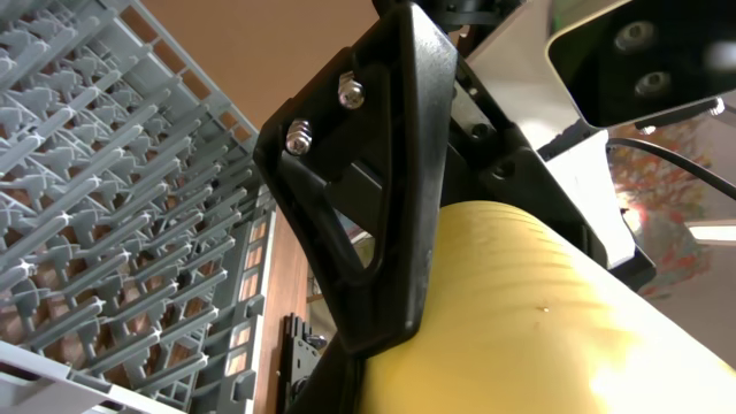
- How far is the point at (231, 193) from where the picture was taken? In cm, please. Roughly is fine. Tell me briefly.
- The distance from the camera to the point at (231, 193) is 58 cm.
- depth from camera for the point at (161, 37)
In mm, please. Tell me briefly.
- In camera coordinates, the point at (161, 37) has a depth of 531 mm.
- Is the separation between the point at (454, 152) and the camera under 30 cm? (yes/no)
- yes
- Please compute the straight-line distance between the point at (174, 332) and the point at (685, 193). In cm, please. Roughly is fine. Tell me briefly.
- From the point at (174, 332) to the point at (685, 193) it is 422 cm.
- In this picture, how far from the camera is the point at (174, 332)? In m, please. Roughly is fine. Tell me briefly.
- The point at (174, 332) is at a depth of 0.39 m.
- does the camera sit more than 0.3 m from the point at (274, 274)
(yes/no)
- yes
